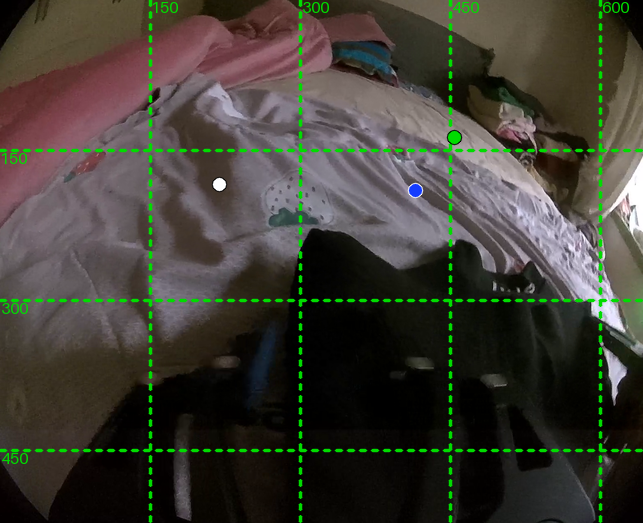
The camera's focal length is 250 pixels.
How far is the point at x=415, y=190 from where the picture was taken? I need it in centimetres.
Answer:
30.1
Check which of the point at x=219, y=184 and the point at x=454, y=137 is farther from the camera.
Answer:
point at x=454, y=137
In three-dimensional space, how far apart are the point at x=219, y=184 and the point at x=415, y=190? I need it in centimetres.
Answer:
23.3
